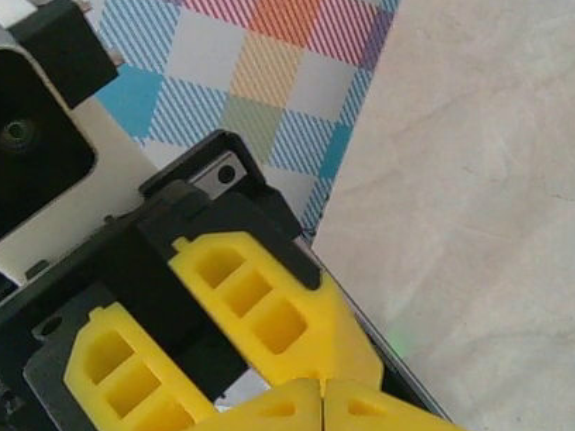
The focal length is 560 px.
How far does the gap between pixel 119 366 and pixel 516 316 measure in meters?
0.417

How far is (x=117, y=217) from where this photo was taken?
0.538ft

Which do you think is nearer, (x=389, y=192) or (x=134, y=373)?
(x=134, y=373)

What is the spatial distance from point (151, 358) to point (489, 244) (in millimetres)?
438

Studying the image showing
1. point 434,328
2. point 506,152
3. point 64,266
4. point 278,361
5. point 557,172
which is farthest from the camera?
point 434,328

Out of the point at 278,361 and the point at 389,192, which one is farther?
the point at 389,192

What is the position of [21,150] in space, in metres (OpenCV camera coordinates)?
(-0.059, -0.015, 0.125)

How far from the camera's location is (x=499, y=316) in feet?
1.578

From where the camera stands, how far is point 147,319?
0.163 meters

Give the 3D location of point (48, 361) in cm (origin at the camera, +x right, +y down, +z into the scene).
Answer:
(-5.5, 3.3, 13.0)

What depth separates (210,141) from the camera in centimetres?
17.1

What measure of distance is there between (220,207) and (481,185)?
43.4 cm

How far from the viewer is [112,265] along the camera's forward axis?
151 millimetres

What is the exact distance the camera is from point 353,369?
0.386 ft

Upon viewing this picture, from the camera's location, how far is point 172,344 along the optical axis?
170mm

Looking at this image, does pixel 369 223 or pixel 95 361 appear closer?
pixel 95 361

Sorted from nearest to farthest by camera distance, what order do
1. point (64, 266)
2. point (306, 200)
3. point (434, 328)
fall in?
point (64, 266) < point (434, 328) < point (306, 200)

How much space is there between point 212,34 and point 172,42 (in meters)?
0.051

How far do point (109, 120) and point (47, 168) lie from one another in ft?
0.092

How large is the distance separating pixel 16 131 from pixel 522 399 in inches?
17.51

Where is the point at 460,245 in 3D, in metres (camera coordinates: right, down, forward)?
(0.170, 0.030, 0.537)

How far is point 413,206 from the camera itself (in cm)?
61.3

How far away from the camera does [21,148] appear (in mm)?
125
